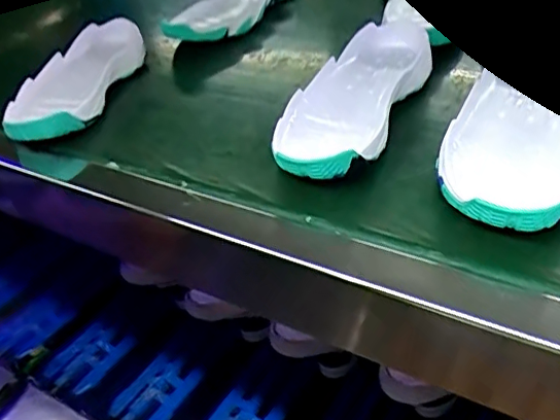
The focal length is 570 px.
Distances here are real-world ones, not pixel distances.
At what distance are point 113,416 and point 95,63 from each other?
1.583ft

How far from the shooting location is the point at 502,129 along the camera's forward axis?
17.90 inches

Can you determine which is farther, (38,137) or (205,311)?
(205,311)

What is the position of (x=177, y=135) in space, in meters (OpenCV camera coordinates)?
(-0.101, -0.074, 0.569)

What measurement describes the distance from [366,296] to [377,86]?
476mm

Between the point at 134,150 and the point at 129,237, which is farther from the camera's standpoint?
the point at 129,237

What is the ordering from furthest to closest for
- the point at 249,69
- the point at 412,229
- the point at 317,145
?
the point at 249,69
the point at 317,145
the point at 412,229

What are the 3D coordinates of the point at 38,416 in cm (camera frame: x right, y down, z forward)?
(-33.2, 28.4, 79.1)

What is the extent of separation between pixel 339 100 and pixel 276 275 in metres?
0.44

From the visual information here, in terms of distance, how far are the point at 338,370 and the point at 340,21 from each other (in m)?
0.50

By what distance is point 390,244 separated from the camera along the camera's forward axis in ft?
1.31

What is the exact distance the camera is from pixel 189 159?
52.6cm

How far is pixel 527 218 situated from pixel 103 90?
458 millimetres

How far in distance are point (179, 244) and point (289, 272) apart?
0.21m

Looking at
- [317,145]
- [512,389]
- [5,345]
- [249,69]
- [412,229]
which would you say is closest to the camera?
[412,229]

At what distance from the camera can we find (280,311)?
93.6cm

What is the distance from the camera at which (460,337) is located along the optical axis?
79.4cm

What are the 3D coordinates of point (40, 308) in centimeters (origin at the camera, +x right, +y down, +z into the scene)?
(-42.3, 17.4, 101.6)

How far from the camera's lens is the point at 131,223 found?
4.118ft

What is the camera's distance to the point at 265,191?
47.6cm

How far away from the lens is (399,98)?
0.53m

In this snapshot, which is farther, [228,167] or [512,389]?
[512,389]

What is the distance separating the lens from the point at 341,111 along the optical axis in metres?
0.51
